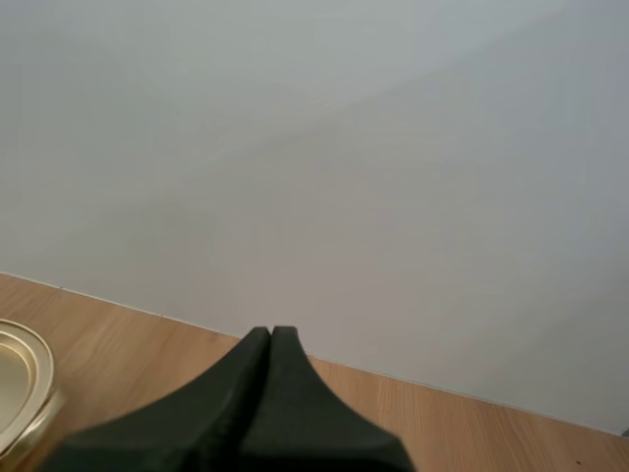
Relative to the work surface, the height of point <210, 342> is 0.0in.
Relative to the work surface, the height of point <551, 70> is 14.5in.
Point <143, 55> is 11.9in above the work surface.
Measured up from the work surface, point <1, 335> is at 2.9in.
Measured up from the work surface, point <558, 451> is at 0.0in.
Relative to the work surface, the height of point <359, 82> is 12.7in.
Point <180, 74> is 11.6in above the work surface.
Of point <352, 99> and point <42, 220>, point <42, 220> is lower.
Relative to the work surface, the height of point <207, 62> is 12.2in.
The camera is 14.2in above the work surface.
